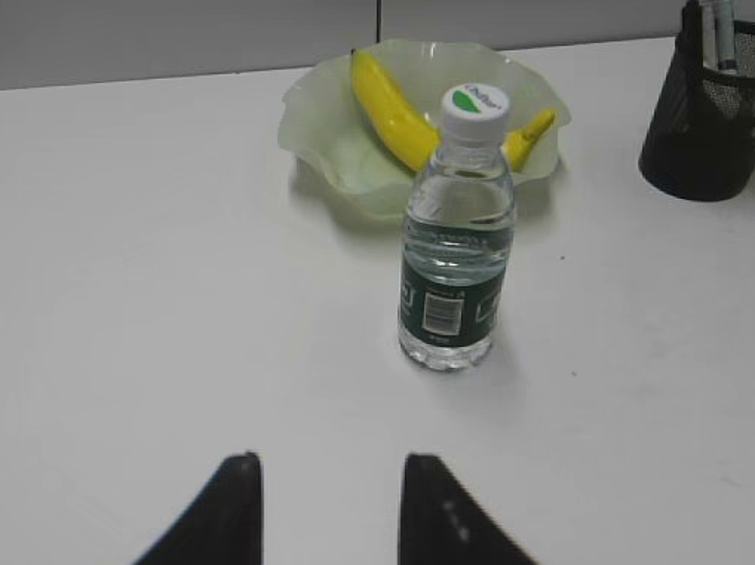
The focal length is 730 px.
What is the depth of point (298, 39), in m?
0.69
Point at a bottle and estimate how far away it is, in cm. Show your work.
Pixel: (459, 212)
Endpoints: (406, 218), (512, 235)
Span in pixels = sqrt((512 - 406)**2 + (235 - 218)**2) = 107 px
True span ~ 5.5 cm
Depth = focal length * true span / span in pixels = 730 * 5.5 / 107 = 37.5 cm
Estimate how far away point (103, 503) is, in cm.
39.3
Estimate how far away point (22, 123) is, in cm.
66.1
